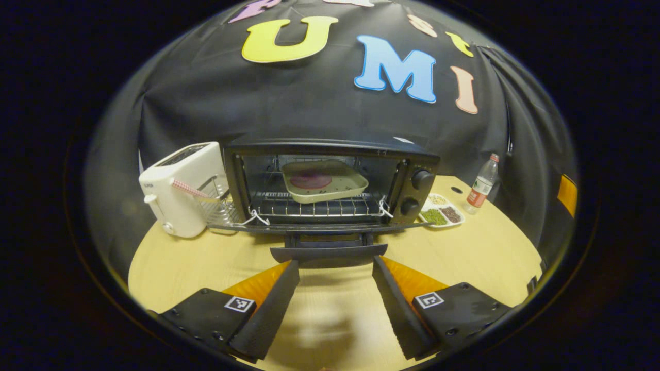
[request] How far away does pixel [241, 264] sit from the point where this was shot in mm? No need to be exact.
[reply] 238 mm
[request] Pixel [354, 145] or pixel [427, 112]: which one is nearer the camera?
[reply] pixel [354, 145]
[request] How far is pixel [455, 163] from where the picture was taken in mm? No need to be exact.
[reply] 652 mm
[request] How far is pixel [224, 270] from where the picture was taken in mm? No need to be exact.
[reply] 216 mm
